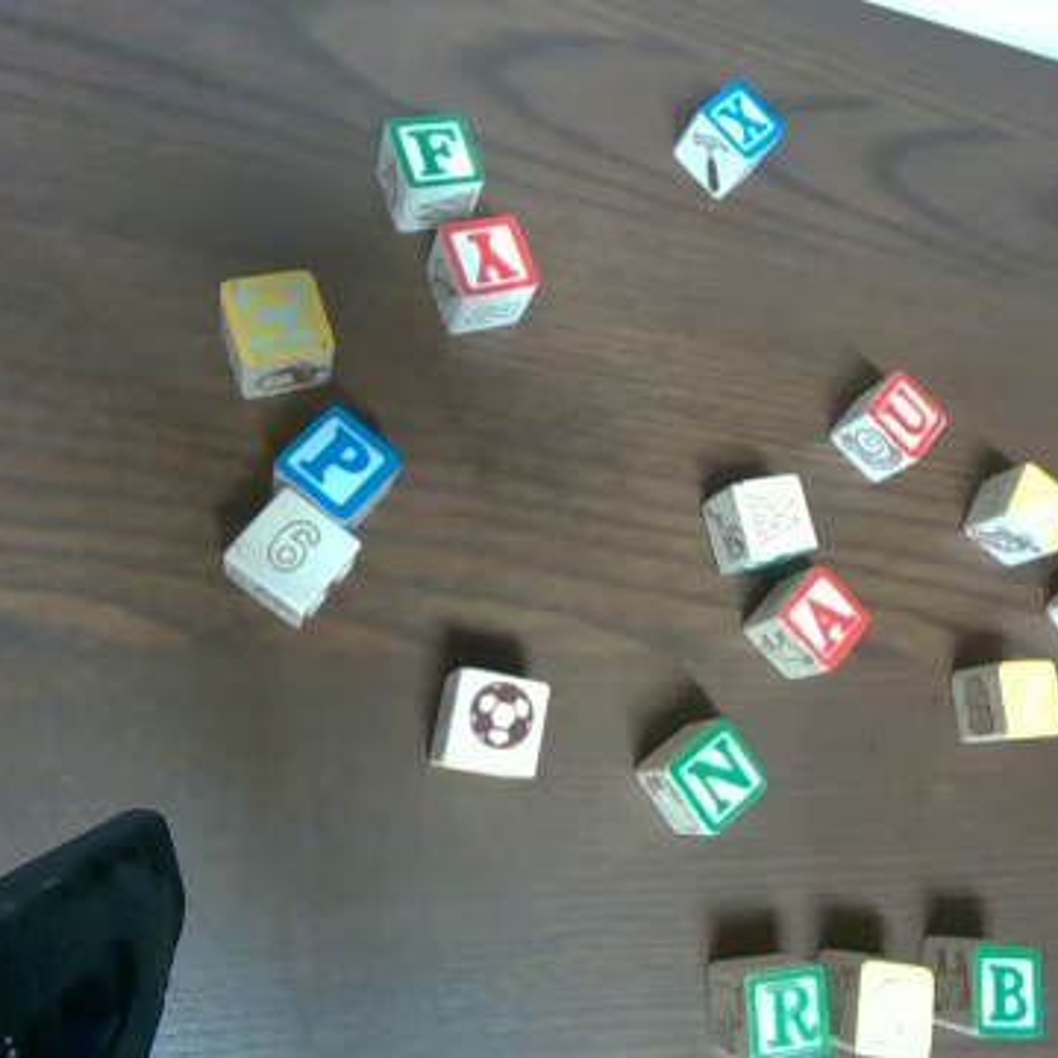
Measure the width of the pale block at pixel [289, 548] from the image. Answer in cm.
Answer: roughly 3.0 cm
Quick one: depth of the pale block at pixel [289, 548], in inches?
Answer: roughly 11.6 in
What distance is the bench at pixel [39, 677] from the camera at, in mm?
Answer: roughly 289 mm
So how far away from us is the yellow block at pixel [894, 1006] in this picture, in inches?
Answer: roughly 12.9 in
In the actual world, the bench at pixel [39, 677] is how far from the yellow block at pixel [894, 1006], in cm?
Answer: roughly 30.0 cm
